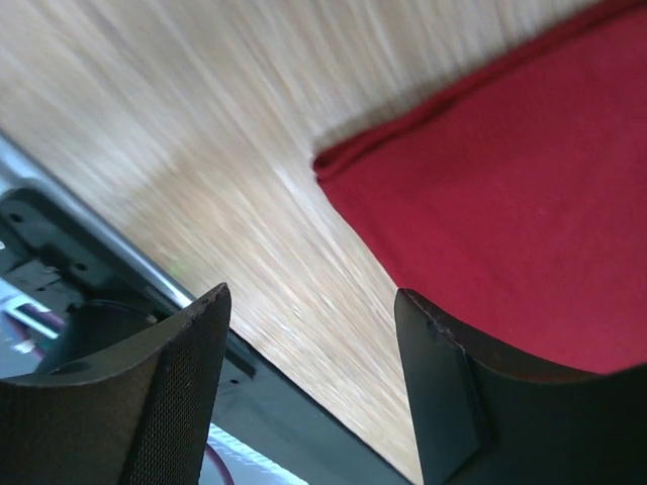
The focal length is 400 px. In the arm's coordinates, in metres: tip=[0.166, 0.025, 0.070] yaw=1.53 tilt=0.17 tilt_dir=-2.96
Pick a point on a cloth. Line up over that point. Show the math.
Cloth: pixel (497, 199)
Where the gripper would land: (321, 198)
Offset right in the picture ≈ 0.085 m
Offset up in the picture ≈ 0.005 m
Picture right, in the arm's axes = (cos(yaw), sin(yaw)) = (cos(1.53), sin(1.53)) = (0.041, 0.999)
Picture up, in the arm's axes = (-sin(yaw), cos(yaw)) = (-0.999, 0.041)
Move = offset right * picture right + offset up * picture up = 0.085 * (0.041, 0.999) + 0.005 * (-0.999, 0.041) = (-0.002, 0.085) m
Goal = tip + move = (0.166, 0.025) + (-0.002, 0.085) = (0.164, 0.110) m
Distance to move = sqrt((-0.002)^2 + 0.085^2) = 0.085 m
Already lined up (within 0.02 m)? 0.085 >= 0.02, so no
